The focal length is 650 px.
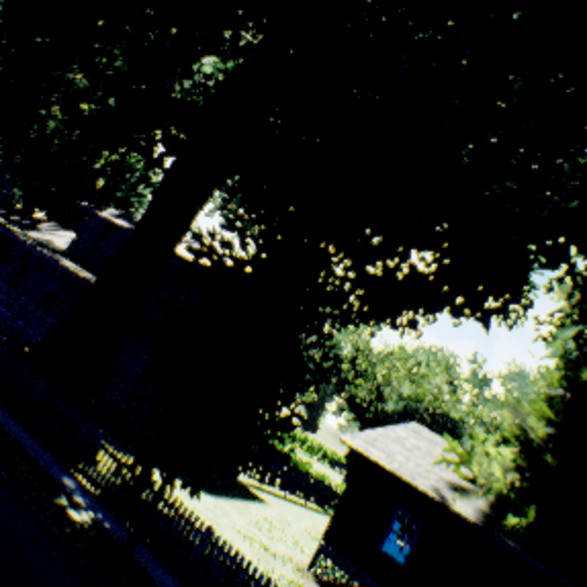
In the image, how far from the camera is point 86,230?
4041 cm

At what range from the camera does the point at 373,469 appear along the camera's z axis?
26616mm

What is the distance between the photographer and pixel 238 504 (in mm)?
30173

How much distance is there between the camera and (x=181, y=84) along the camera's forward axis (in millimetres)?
26089

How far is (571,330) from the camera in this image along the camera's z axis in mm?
24491

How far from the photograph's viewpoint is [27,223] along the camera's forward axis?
45.6 m

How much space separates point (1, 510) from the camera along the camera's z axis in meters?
13.7
